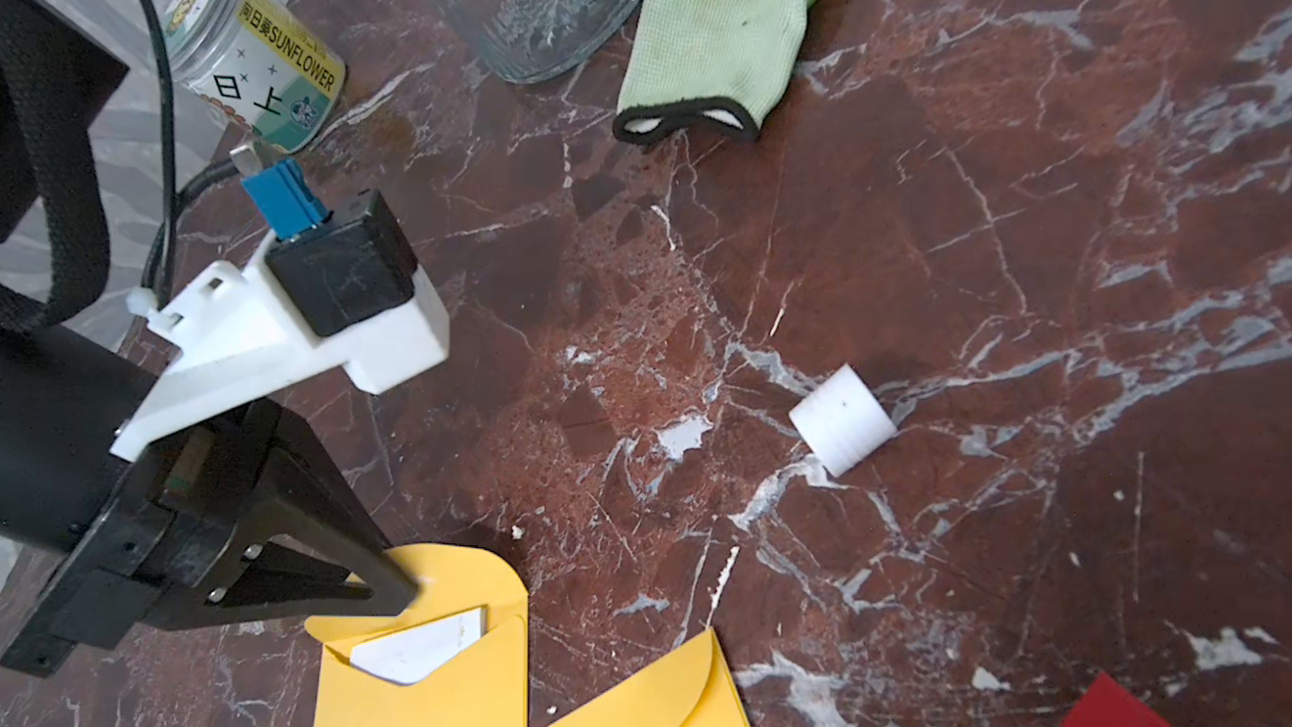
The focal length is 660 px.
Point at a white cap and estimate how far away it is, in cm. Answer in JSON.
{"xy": [841, 419], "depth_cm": 18.7}
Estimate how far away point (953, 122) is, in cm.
22.6
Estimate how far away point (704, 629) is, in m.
0.211
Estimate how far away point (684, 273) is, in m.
0.263
